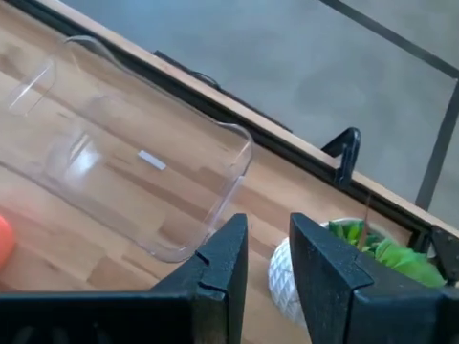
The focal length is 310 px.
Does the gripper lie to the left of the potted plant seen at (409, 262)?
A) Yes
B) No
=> A
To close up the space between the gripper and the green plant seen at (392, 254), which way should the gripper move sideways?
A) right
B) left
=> A
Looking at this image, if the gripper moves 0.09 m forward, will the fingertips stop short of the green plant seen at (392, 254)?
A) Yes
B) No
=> A
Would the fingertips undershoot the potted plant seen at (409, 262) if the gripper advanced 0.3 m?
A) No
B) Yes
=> A
